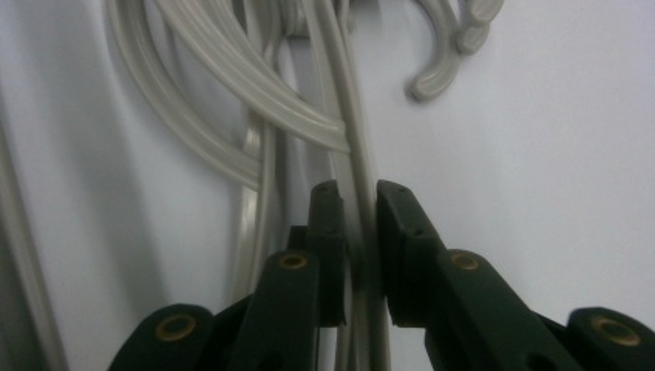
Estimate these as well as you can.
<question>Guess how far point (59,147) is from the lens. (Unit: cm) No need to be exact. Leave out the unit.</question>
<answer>10</answer>
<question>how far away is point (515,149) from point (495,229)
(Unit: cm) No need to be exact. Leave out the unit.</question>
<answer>4</answer>
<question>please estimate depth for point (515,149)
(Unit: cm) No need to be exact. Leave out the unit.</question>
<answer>16</answer>
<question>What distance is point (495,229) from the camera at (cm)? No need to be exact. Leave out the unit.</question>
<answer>15</answer>
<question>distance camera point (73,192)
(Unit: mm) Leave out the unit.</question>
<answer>100</answer>
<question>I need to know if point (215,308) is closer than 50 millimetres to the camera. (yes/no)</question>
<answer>no</answer>
